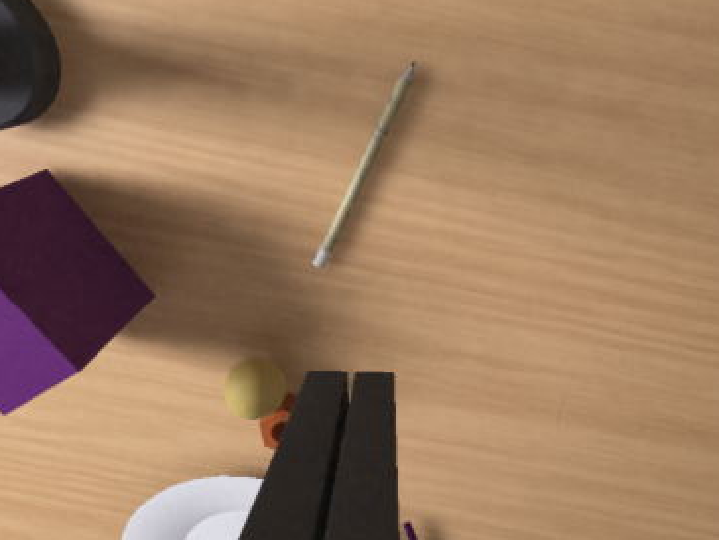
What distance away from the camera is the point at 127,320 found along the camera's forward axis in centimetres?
36.6

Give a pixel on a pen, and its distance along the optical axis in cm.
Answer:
(365, 166), 33.3 cm

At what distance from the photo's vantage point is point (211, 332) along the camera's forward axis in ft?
1.339

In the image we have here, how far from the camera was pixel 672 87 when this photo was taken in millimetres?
298

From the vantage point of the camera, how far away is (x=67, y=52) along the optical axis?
33.4 centimetres

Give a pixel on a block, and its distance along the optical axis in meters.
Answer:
(14, 288), 0.308 meters

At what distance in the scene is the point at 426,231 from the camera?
1.163 feet

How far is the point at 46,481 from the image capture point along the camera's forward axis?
0.493m

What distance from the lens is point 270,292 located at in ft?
1.274

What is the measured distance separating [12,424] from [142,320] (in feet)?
0.532

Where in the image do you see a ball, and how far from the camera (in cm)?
(255,389), 37.7 cm

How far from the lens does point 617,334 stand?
1.212 feet

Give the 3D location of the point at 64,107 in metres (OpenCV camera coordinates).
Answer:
(-0.184, -0.102, 0.349)

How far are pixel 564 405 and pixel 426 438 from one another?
0.355ft

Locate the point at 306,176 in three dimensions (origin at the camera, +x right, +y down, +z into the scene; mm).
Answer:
(-33, -60, 349)
